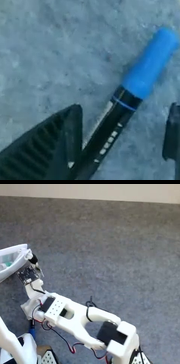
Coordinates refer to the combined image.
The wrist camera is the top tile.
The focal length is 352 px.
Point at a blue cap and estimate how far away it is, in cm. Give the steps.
Location: (140, 73)
Edges: (131, 94), (170, 30)
Span in the image = √((170 - 131)² + (94 - 30)²) = 75 px
Actual span ≈ 2.7 cm
Distance = focal length × actual span / span in the image = 352 × 2.7 / 75 = 12.7 cm
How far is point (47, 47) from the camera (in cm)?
14.0
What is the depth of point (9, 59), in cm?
14.3
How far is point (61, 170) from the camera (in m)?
0.106
